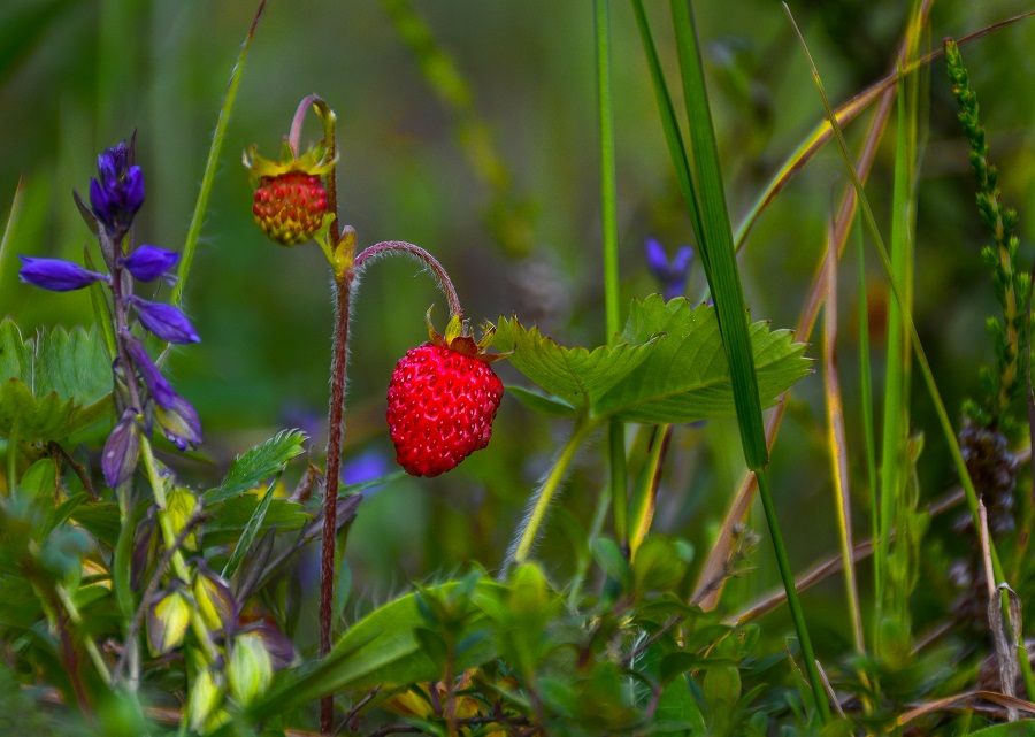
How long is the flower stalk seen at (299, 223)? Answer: 6.1 cm.
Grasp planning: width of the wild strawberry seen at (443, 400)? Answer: 1.1 cm.
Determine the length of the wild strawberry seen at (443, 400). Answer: 1.7 cm.
